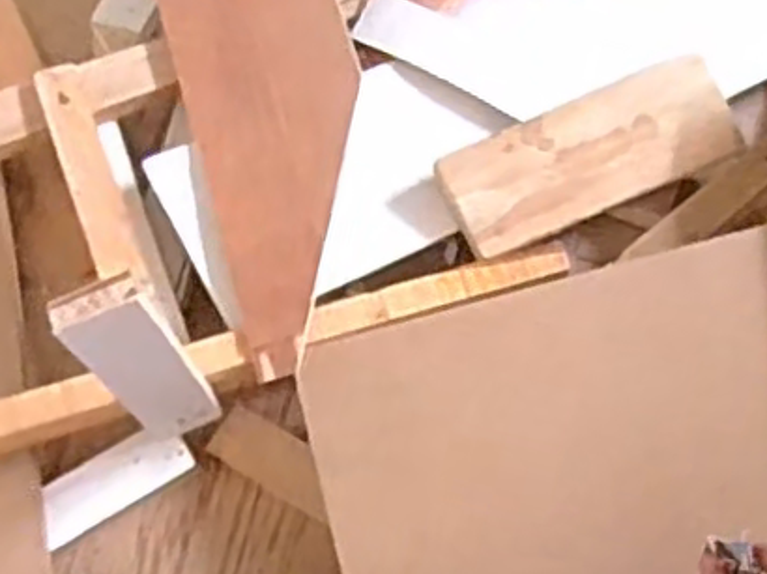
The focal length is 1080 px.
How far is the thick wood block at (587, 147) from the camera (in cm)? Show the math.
Endpoints: (455, 222), (726, 101)
Real span ≈ 21.7 cm
Span in pixels = √((726 − 455)² + (222 − 101)²) = 297 px
Distance from the camera = focal length × real span ÷ span in pixels = 1080 × 21.7 ÷ 297 = 78.9 cm
